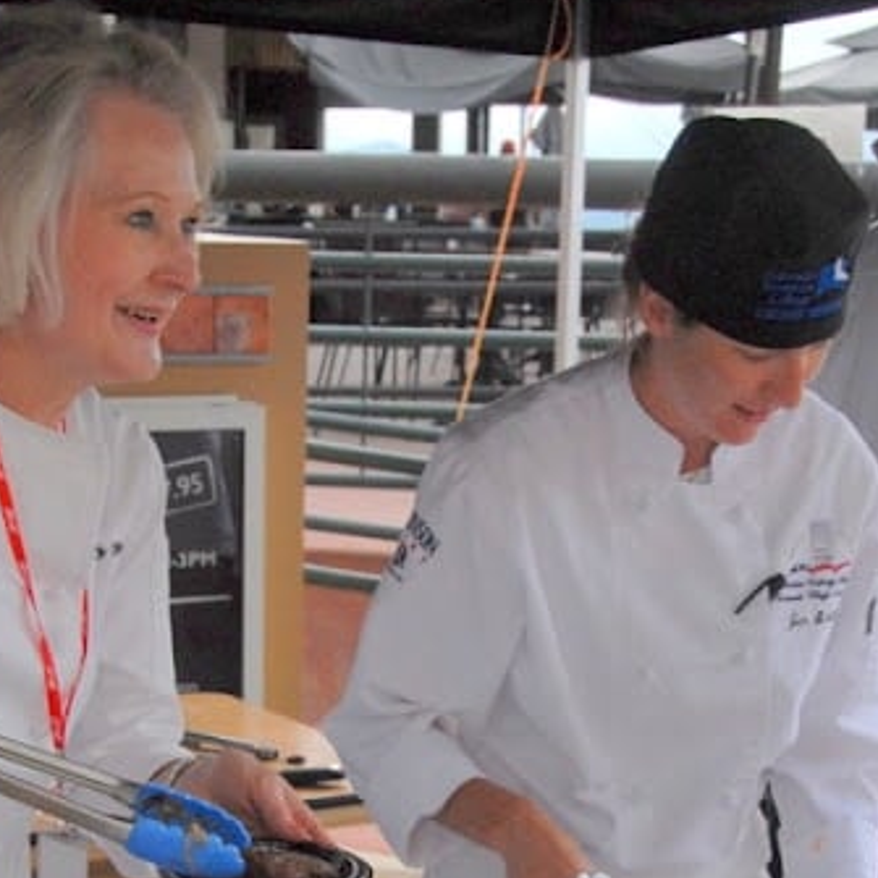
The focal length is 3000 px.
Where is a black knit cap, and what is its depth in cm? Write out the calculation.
Position in the image: (753, 231)
Edges: (682, 132), (829, 336)
Size in pixels = √((829 - 682)² + (336 - 132)²) = 251 px
Physical size ≈ 21.9 cm
Distance = focal length · physical size / size in pixels = 3000 · 21.9 / 251 = 261.8 cm
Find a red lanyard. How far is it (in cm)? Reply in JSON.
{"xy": [22, 554], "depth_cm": 266.1}
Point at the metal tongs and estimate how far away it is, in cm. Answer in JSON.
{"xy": [132, 813], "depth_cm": 239.0}
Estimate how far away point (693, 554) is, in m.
2.866
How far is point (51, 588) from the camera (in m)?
2.696
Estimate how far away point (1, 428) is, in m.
2.660
